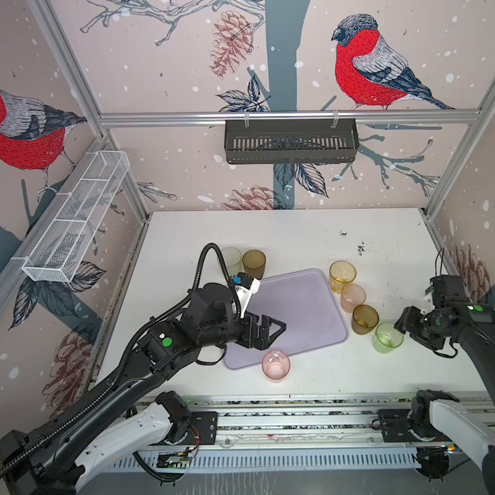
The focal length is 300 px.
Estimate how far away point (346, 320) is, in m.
0.930
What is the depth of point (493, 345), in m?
0.500
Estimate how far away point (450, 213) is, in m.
1.207
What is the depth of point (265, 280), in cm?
101.9
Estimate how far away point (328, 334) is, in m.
0.896
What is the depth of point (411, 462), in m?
0.703
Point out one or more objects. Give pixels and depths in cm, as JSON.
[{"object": "brown textured short glass", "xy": [365, 317], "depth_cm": 89.4}, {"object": "pink clear glass", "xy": [276, 366], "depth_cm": 83.8}, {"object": "white wire mesh shelf", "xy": [53, 256], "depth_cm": 70.7}, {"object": "green circuit board", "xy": [163, 460], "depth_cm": 71.5}]
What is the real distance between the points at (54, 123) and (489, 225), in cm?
127.4
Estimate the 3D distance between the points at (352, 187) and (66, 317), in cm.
104.2
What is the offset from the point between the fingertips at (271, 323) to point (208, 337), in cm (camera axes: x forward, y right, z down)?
-13.9, -11.7, -1.3
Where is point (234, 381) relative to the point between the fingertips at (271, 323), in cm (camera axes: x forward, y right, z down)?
13.5, -10.3, 20.1
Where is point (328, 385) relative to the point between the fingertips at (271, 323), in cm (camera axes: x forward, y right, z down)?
11.0, 15.3, 19.9
